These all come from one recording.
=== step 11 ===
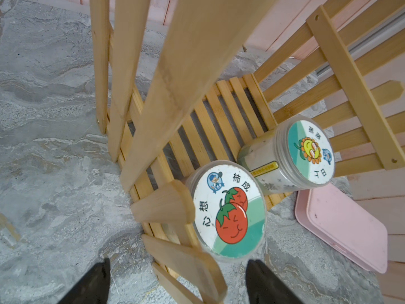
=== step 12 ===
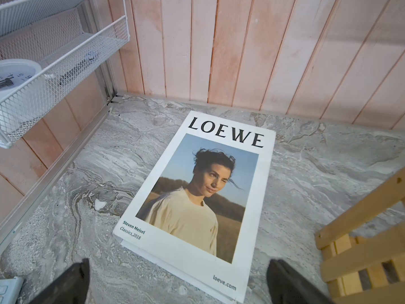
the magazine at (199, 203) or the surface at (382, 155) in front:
the magazine at (199, 203)
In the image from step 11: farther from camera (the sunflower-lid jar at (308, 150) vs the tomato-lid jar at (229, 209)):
the sunflower-lid jar
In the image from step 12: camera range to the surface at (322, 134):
43 centimeters
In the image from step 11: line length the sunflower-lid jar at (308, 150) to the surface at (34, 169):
31 centimeters
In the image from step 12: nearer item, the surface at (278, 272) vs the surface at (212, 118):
the surface at (278, 272)
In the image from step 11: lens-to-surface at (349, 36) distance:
26 centimeters
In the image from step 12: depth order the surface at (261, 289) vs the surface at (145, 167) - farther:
the surface at (145, 167)
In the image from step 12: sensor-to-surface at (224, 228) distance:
24 centimeters
